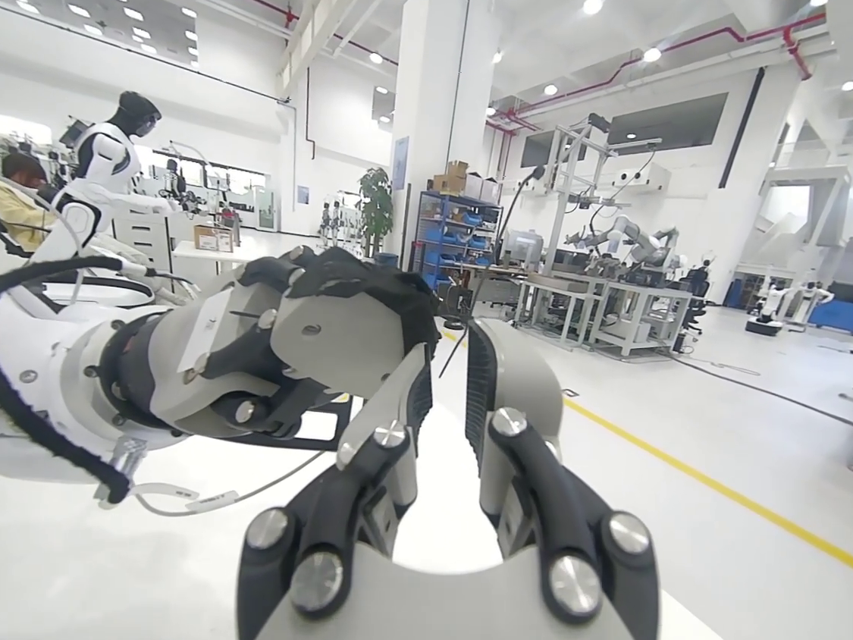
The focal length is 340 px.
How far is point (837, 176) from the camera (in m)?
4.912
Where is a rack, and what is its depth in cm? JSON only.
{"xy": [455, 228], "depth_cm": 508.5}
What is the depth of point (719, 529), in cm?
142.9
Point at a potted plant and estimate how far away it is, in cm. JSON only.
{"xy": [374, 184], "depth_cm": 530.8}
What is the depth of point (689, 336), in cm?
433.3
